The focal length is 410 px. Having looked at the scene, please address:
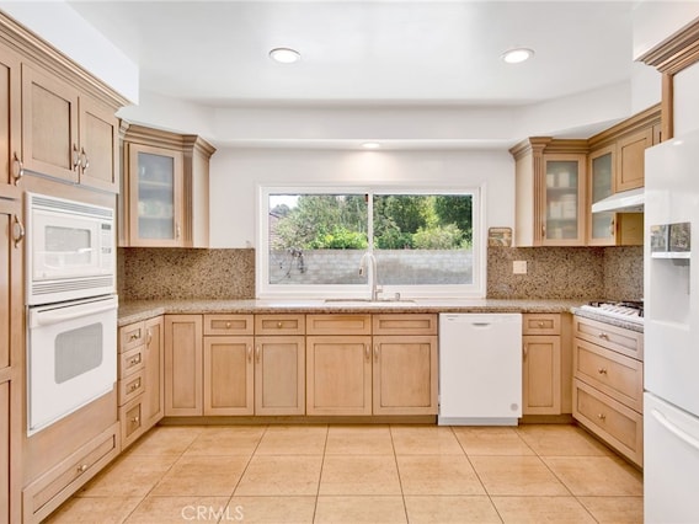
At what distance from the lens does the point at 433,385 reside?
3031mm

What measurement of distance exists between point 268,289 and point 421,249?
55.5 inches

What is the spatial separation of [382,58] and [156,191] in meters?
1.94

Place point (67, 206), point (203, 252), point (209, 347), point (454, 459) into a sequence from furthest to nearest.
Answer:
point (203, 252) → point (209, 347) → point (454, 459) → point (67, 206)

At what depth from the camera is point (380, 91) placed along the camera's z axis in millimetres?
2947

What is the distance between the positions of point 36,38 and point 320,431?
2718 millimetres

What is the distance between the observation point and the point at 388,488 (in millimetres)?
2232

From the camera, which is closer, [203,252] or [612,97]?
[612,97]

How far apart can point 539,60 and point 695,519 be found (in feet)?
7.74

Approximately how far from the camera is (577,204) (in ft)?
10.9

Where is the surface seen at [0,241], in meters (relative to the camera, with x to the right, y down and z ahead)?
(-1.35, -0.08, 1.61)

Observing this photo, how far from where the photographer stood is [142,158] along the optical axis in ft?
10.2

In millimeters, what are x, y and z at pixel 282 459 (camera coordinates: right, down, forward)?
(-414, 1220, 2560)

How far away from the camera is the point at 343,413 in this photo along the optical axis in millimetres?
3029

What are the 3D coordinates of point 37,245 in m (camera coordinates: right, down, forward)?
(-1.34, -0.07, 1.78)

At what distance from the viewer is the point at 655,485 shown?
1.70 meters

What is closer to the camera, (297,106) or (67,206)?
(67,206)

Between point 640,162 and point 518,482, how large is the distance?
216 centimetres

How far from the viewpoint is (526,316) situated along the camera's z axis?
9.97ft

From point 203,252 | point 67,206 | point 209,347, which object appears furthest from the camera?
point 203,252

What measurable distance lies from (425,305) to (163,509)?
205 cm

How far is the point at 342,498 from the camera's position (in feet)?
7.03

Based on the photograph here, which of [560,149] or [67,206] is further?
[560,149]
